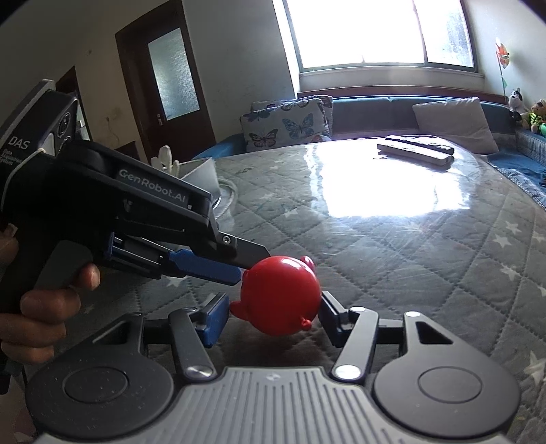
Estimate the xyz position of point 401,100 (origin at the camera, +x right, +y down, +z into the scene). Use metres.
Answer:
(0.949, -1.008, 1.499)

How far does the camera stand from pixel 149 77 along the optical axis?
209.8cm

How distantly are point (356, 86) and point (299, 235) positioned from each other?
2463mm

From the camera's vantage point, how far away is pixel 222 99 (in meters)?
1.916

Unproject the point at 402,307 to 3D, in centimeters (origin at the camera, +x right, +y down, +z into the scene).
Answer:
(9.0, 4.8, 15.4)

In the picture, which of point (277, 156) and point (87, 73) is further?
point (87, 73)

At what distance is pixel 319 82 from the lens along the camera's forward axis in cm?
215.4

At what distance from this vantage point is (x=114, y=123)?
7.201 feet

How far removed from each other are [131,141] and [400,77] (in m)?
2.856

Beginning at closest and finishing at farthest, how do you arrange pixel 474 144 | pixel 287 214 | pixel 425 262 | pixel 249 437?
pixel 249 437, pixel 425 262, pixel 287 214, pixel 474 144

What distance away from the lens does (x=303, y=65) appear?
2226 millimetres

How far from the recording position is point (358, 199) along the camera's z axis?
0.985 ft

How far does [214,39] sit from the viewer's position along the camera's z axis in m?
1.612

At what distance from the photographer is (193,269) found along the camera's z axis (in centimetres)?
18.0

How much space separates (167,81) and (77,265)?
2845 millimetres

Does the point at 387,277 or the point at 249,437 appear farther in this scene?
the point at 387,277

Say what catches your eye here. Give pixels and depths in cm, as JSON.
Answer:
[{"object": "red toy", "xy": [279, 295], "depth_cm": 11.7}, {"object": "quilted table", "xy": [426, 256], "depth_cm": 18.8}]

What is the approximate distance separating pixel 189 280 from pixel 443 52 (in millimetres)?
3116
